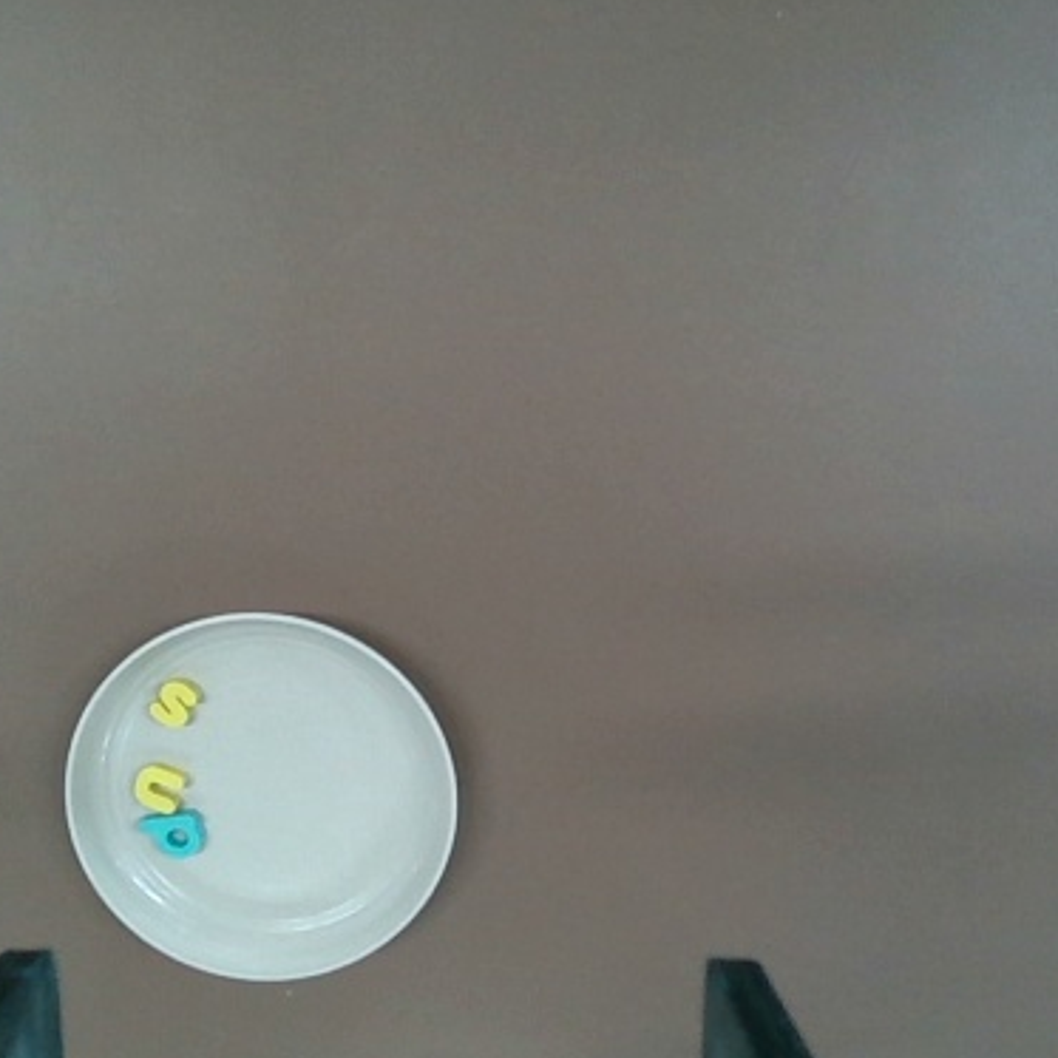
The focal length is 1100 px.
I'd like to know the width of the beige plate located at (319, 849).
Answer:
19.9 cm
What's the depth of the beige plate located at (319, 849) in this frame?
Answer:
57.9 cm
